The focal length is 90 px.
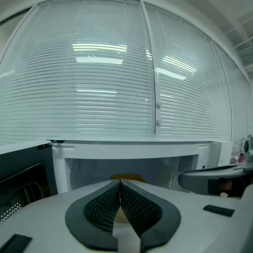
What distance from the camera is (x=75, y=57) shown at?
42.3 cm

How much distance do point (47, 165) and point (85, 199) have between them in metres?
0.09

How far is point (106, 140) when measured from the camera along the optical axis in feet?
0.46

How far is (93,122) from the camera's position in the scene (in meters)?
0.44

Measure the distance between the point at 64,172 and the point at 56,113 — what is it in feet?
1.29

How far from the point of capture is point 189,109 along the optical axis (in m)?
0.58

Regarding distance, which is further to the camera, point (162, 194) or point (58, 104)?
point (58, 104)

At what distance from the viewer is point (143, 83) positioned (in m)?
0.50

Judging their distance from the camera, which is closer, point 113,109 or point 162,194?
point 162,194

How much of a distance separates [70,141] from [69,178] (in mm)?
77

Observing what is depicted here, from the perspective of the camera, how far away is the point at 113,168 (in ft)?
1.32

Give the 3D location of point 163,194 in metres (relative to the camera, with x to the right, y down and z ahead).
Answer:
(0.032, 0.058, 0.066)

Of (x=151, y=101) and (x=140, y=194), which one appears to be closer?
(x=140, y=194)

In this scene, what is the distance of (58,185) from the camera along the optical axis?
0.381 feet

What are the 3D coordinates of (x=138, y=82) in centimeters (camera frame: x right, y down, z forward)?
(6.9, -24.3, 49.8)

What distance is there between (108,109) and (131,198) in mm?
419

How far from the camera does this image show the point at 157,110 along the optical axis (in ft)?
1.66

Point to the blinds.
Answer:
(101,66)
